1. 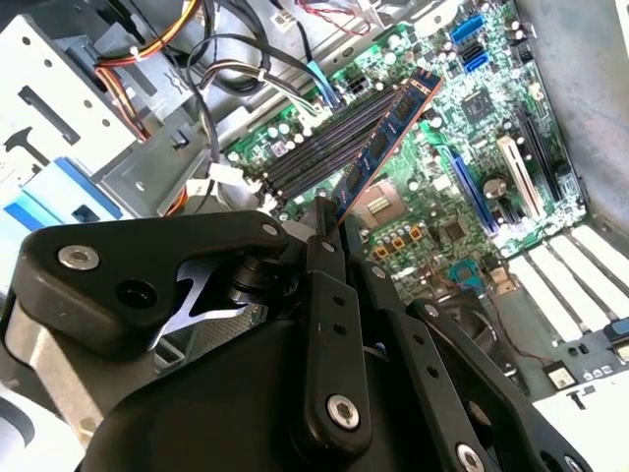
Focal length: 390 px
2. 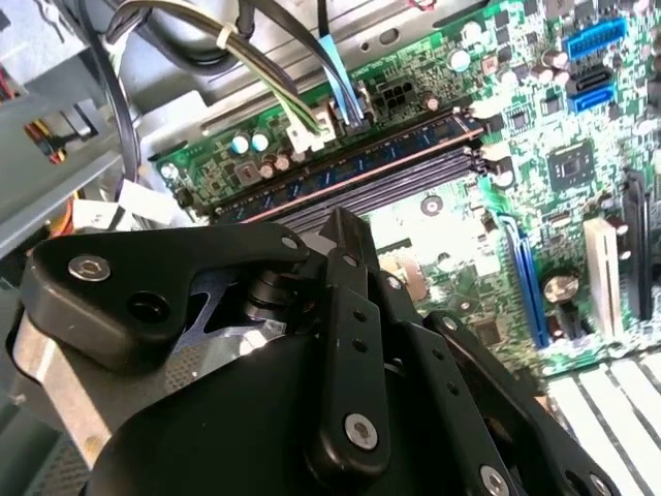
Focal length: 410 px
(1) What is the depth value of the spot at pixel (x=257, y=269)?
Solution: 4.0 inches
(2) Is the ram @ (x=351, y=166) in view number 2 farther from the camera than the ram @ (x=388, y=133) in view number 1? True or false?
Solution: true
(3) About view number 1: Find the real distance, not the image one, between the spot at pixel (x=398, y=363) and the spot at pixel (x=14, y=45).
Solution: 7.6 inches
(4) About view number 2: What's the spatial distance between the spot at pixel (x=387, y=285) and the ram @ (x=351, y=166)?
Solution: 3.1 inches
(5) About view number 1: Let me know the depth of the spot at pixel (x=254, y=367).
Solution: 2.9 inches
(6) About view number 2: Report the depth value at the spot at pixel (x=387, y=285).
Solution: 4.8 inches
